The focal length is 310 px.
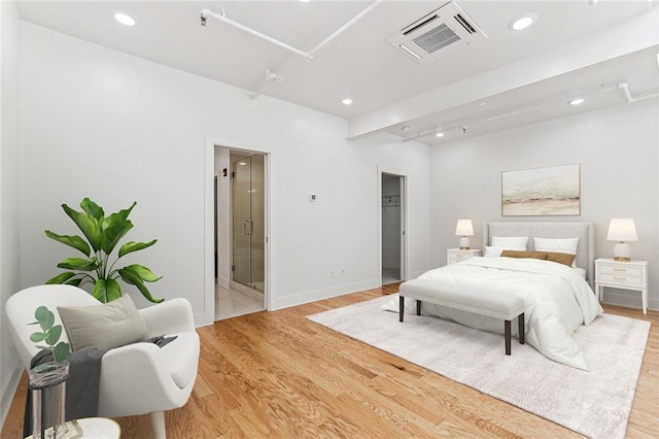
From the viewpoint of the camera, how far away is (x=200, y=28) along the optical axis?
2680 millimetres

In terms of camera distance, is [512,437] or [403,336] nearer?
[512,437]

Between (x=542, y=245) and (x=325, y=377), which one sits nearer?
(x=325, y=377)

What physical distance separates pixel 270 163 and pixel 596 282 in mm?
4661

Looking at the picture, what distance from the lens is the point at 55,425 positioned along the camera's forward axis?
106 cm

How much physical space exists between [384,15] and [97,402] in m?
3.15

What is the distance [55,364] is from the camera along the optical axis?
1.09 metres

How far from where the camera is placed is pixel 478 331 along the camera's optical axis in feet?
10.5

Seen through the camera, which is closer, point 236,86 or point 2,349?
point 2,349

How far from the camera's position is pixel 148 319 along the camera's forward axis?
2.12 metres

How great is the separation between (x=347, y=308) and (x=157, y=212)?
2.58 metres

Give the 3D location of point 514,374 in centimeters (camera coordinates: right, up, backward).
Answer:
(141, -118, -233)

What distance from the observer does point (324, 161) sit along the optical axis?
475 centimetres

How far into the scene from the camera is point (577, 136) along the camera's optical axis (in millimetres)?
4648

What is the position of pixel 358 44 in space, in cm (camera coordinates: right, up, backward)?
(28, 165, -289)

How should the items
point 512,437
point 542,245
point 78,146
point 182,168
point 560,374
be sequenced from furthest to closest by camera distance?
1. point 542,245
2. point 182,168
3. point 78,146
4. point 560,374
5. point 512,437

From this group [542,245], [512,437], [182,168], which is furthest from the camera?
[542,245]

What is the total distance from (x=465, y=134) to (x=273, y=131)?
368 centimetres

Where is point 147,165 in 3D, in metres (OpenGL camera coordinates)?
(-1.90, 0.56, -3.20)

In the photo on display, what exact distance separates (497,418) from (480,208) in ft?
14.9

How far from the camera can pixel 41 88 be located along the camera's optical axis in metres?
2.67

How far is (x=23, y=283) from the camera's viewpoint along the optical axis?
2.59 metres

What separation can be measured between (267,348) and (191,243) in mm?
1477
